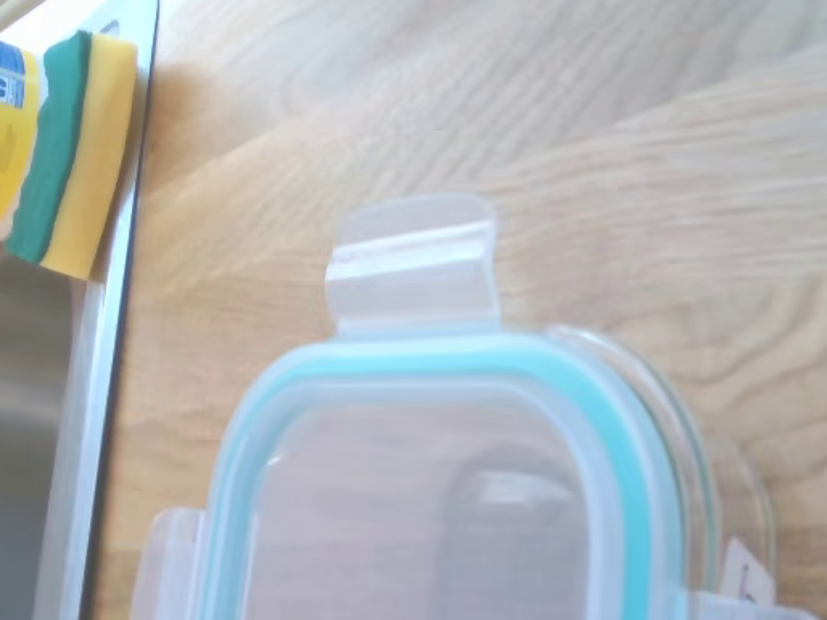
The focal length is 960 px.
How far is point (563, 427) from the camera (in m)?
0.161
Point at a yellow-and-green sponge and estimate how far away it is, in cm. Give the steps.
Location: (76, 142)
Edge pixels: (50, 267), (97, 34)
Size in pixels = √((97 − 50)² + (267 − 34)²) = 238 px
Real size ≈ 10.2 cm
Depth = focal length × real size ÷ size in pixels = 960 × 10.2 ÷ 238 = 41.1 cm
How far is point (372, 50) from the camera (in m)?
0.328
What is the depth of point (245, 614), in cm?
22.2
